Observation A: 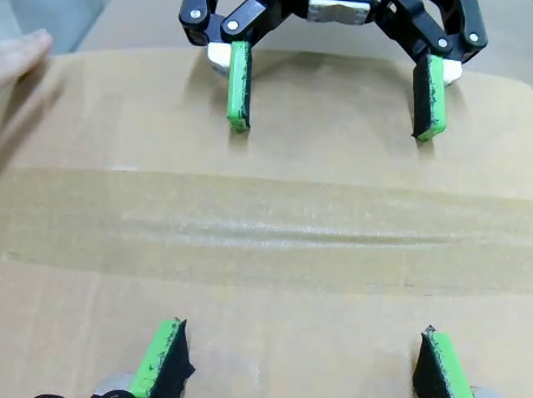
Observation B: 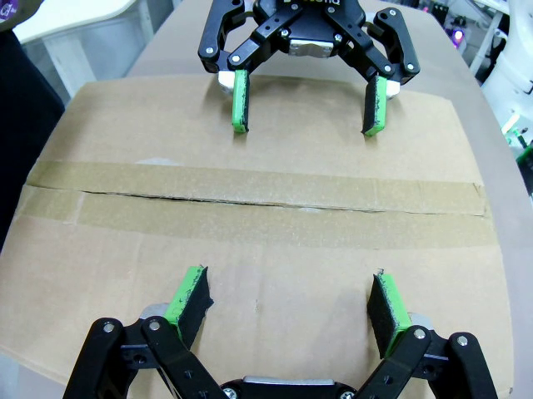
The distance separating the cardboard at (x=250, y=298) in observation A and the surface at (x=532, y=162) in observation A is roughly eighteen centimetres.
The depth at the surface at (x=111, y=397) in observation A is nine centimetres.
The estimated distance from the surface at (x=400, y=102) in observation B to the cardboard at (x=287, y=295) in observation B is twenty centimetres.
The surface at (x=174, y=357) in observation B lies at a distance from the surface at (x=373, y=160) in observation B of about eighteen centimetres.
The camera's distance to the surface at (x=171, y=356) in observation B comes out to eight centimetres.
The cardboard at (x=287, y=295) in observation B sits sixteen centimetres from the camera.
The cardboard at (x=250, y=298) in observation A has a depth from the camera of seventeen centimetres.
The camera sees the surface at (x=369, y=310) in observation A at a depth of sixteen centimetres.
